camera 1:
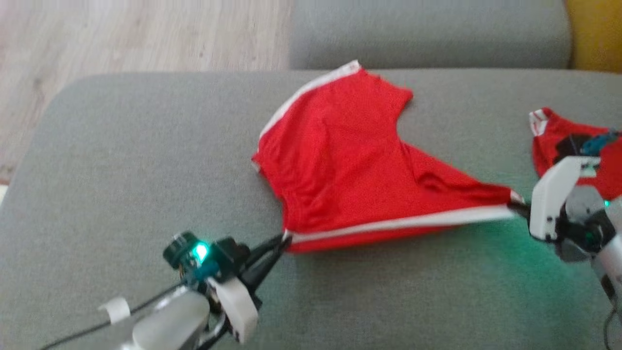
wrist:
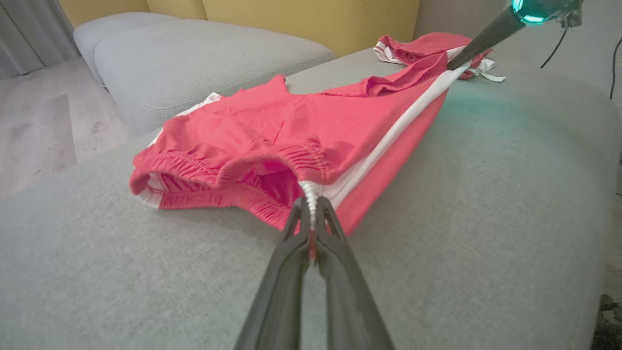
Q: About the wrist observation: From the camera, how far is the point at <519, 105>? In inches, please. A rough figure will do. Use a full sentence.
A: The image puts the point at <519, 105> at a depth of 12 inches.
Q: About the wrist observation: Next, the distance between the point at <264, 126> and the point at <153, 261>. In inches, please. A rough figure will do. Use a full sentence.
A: In the real scene, the point at <264, 126> and the point at <153, 261> are separated by 6 inches, point to point.
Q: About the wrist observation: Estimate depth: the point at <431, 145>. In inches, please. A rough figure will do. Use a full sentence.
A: The point at <431, 145> sits 10 inches from the camera.
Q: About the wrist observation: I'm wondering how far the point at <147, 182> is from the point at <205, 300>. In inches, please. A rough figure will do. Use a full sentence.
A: Taking depth into account, the point at <205, 300> and the point at <147, 182> are 4 inches apart.
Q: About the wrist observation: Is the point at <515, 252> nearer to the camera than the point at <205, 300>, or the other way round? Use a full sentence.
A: Of the point at <205, 300> and the point at <515, 252>, nearest the camera position is the point at <205, 300>.
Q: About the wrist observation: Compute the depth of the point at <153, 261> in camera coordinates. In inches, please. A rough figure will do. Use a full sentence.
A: The distance from the camera to the point at <153, 261> comes out to 6 inches.
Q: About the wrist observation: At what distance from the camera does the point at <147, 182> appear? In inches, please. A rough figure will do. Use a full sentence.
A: The point at <147, 182> lies at roughly 7 inches from the camera.
